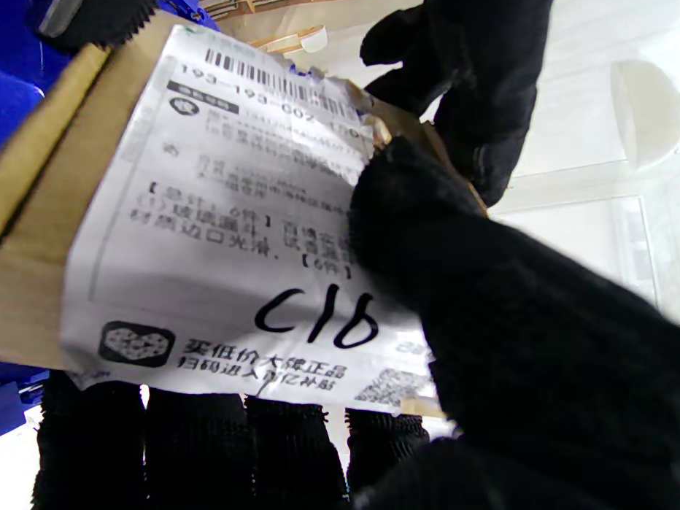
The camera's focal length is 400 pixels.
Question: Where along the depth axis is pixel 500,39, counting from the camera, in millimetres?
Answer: 99 mm

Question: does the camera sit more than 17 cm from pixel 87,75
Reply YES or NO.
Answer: NO

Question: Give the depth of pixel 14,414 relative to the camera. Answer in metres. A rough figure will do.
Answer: 0.11 m

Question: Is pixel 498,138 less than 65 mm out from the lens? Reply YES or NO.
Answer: NO

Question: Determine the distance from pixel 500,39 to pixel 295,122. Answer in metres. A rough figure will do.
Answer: 0.05 m

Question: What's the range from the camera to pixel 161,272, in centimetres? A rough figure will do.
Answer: 6 cm

